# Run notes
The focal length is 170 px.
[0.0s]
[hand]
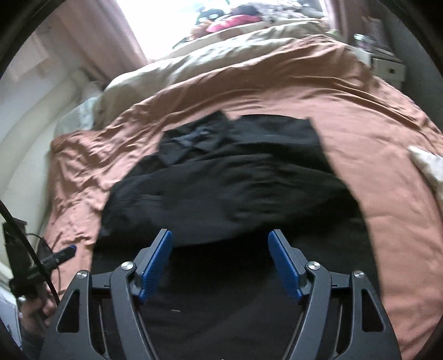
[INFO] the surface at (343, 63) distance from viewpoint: 353mm.
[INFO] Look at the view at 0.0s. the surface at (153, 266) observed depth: 79mm.
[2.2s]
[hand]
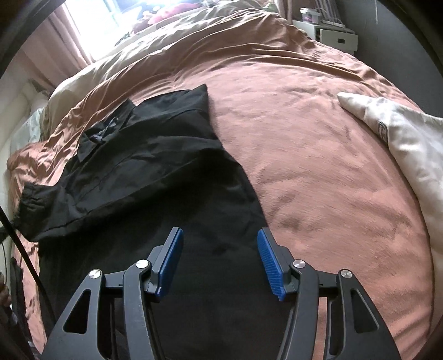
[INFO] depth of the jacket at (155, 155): 214mm.
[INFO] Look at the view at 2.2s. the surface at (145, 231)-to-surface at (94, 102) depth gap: 302mm.
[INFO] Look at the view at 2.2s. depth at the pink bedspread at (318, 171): 171mm.
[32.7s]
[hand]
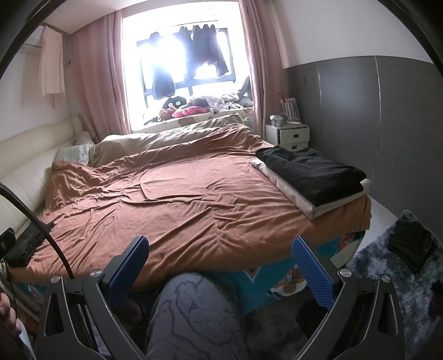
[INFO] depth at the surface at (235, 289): 340mm.
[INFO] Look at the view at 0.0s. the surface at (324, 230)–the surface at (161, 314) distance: 245mm.
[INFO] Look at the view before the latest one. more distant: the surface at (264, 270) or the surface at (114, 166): The surface at (114, 166).
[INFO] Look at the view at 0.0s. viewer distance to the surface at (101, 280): 63mm.
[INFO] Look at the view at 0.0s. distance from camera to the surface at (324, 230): 189mm.
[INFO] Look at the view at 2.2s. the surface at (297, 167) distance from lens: 181mm.
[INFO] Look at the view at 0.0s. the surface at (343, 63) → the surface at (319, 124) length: 325mm.
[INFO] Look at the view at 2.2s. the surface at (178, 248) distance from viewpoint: 108mm.
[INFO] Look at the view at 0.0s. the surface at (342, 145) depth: 266mm.
